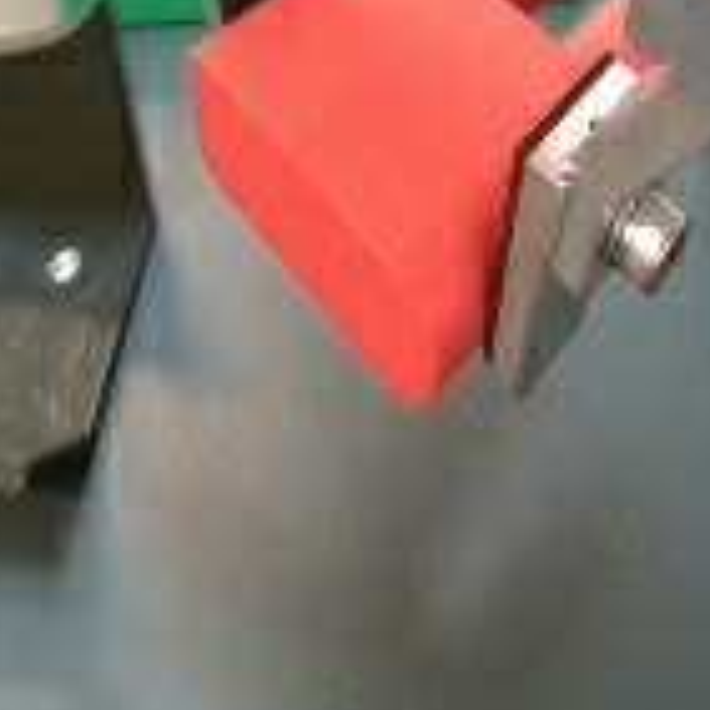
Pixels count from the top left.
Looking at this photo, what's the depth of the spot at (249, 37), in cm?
14.6 centimeters
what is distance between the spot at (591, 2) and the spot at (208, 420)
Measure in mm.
220 millimeters
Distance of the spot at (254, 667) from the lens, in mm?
216 millimeters
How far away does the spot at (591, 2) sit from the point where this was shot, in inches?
13.5 inches
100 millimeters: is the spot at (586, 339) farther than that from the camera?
Yep
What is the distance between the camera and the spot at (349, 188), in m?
0.130 meters
